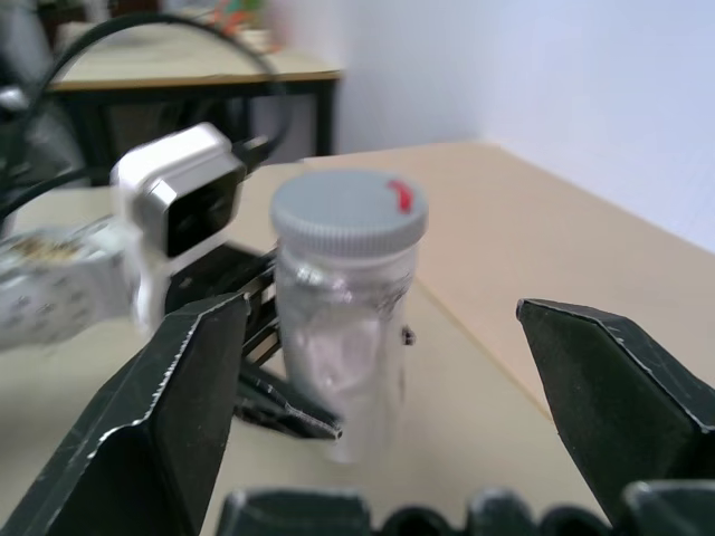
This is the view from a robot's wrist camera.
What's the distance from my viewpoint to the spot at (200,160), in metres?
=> 0.174
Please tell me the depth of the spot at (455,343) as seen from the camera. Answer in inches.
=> 15.1
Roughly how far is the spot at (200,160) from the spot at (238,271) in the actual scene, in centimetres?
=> 5.7
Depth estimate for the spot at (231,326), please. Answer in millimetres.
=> 90
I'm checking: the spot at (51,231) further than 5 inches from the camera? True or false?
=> True.
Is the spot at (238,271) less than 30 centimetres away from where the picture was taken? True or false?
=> True.
